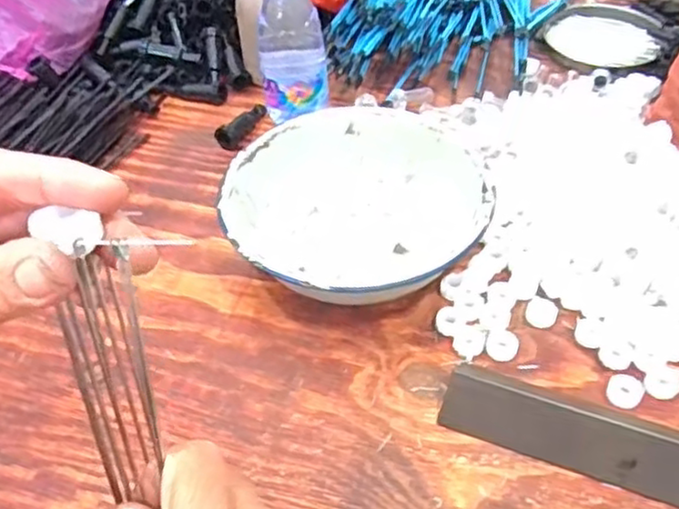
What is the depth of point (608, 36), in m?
0.769
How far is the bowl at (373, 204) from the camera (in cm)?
57.6
